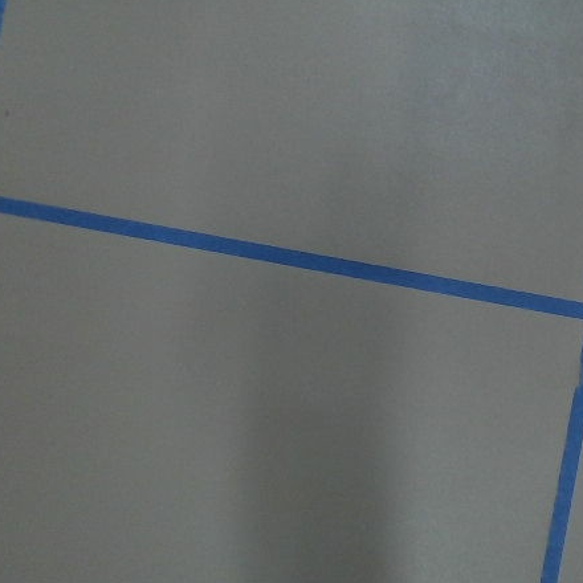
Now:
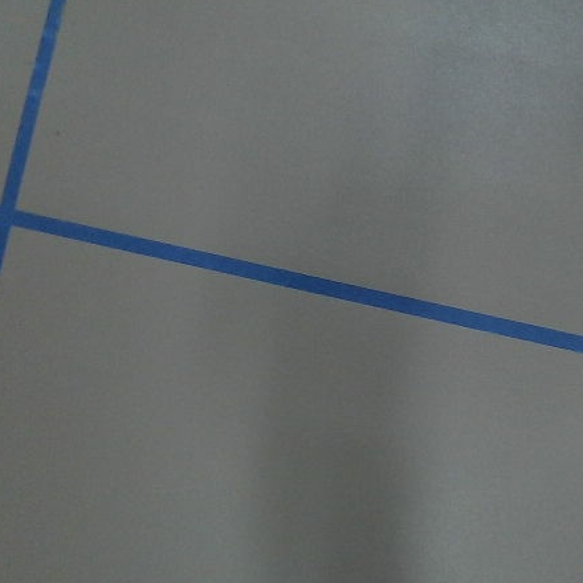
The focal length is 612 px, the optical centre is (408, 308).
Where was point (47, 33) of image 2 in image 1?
out of view
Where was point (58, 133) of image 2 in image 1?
[8, 113]
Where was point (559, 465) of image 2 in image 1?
[513, 421]
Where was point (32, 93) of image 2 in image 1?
out of view
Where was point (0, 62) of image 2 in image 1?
out of view
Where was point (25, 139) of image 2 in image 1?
out of view
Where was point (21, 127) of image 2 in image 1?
out of view
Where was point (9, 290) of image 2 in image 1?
out of view
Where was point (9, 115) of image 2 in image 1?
out of view
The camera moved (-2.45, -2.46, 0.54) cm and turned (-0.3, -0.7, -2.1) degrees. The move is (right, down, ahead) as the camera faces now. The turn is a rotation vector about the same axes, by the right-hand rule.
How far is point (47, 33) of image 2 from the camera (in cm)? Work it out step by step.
Same point in image 1: out of view, so can't triangulate
Depth ≈ 37.8 cm
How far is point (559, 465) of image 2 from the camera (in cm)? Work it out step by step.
Same point in image 1: (513, 421)
Lens distortion: small
With the camera's turn undone = (513, 421) rotated by (0.3, 0.7, 2.1) degrees = (516, 422)
Shift in x = 516 − 559 = -43 px
Pixels from centre = 516 − 408 = 108 px
Depth = (focal length × move right − pixels from centre × move ahead) / shift = (612 × (-2.45) − 108 × 0.54) / (-43) = (-1499.4 − 58.32) / (-43) = -1557.72 / (-43) = 36.2 cm
